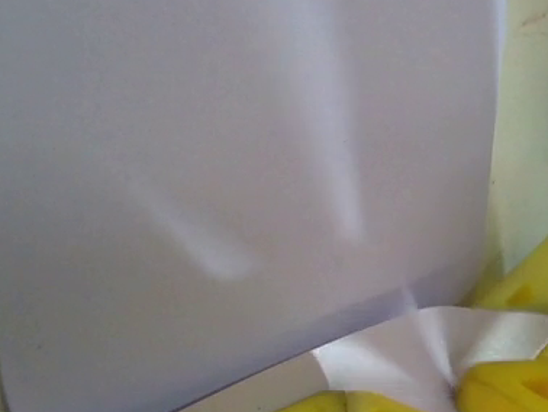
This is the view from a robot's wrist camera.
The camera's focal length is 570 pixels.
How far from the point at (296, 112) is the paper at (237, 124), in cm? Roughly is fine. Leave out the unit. 1
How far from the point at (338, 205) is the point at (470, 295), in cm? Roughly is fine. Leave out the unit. 6
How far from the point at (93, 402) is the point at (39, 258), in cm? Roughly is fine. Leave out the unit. 2
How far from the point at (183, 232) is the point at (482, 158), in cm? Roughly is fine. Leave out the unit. 8
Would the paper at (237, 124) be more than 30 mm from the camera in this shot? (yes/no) Yes.
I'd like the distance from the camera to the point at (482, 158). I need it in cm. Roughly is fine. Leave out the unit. 12
